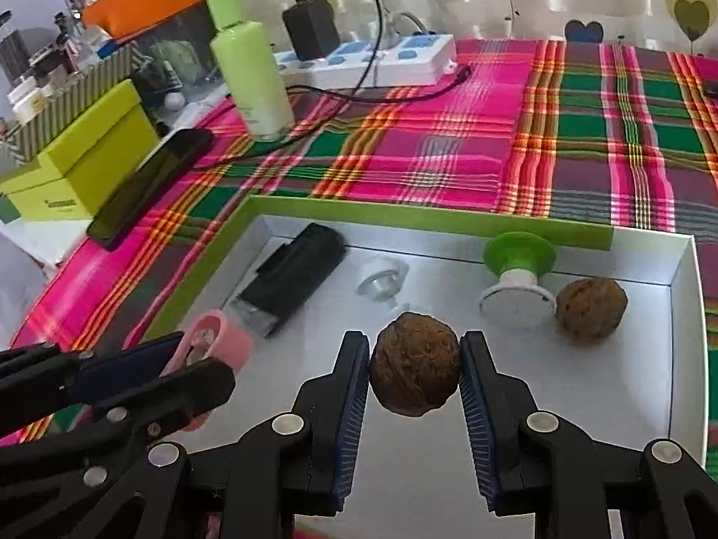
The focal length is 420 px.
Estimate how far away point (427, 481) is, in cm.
14.1
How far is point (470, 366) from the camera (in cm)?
10.1
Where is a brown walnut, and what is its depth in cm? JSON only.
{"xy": [414, 373], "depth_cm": 10.5}
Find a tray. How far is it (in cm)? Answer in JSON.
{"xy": [685, 321], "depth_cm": 14.1}
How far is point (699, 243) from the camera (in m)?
0.185
